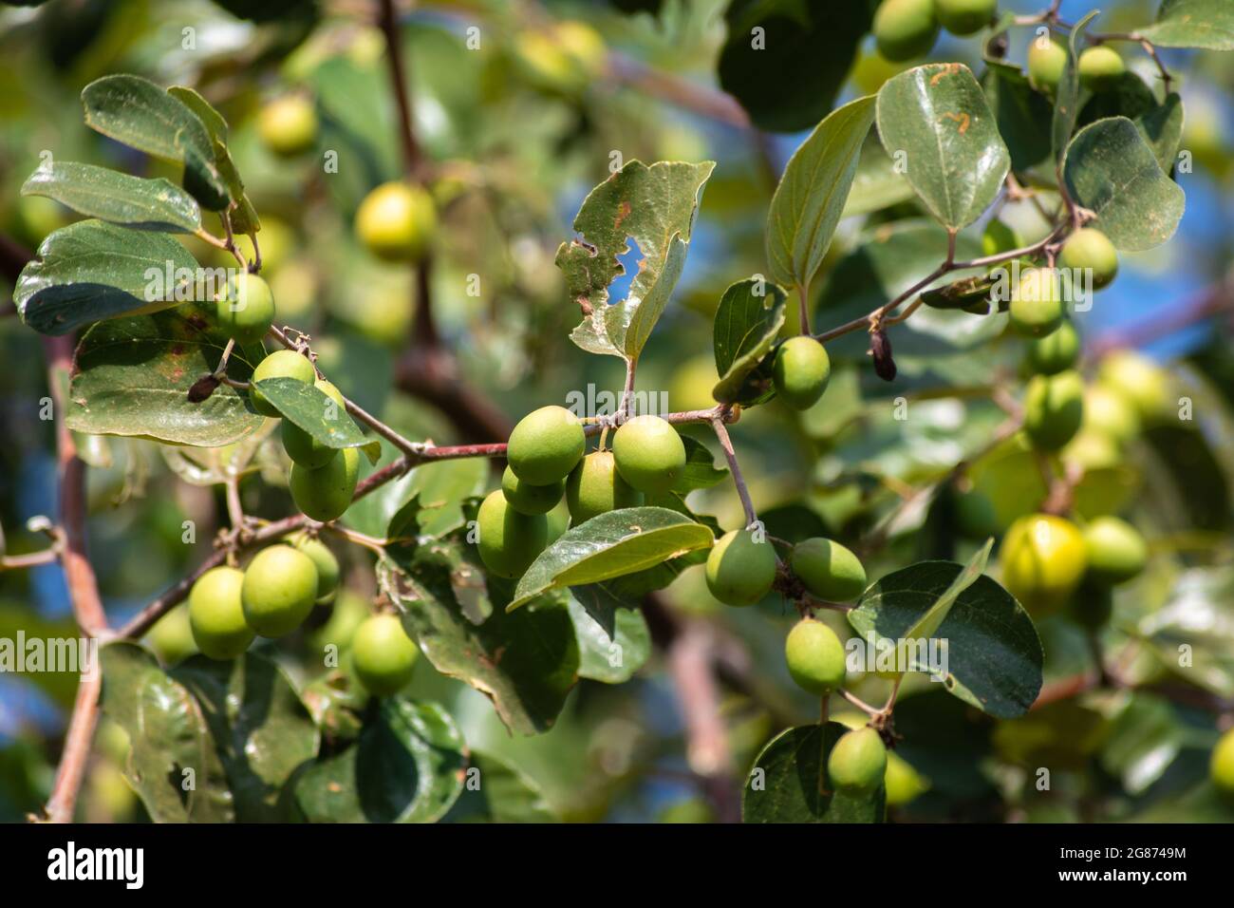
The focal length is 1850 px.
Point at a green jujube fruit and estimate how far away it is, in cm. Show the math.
Position in the image: (278, 591)
Edges: (266, 636), (290, 546)
Apparent size = sqrt((290 - 266)^2 + (636 - 546)^2) = 93 px
Real size ≈ 2.1 cm
Depth = focal length * real size / apparent size = 1850 * 2.1 / 93 = 41.8 cm
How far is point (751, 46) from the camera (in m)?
0.515
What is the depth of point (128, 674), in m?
0.453
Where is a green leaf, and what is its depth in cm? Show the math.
Position in the image: (612, 550)
Edges: (518, 582), (706, 528)
Apparent size = sqrt((706 - 518)^2 + (582 - 528)^2) = 196 px
Real size ≈ 3.9 cm
Depth = focal length * real size / apparent size = 1850 * 3.9 / 196 = 36.8 cm
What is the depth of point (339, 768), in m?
0.474
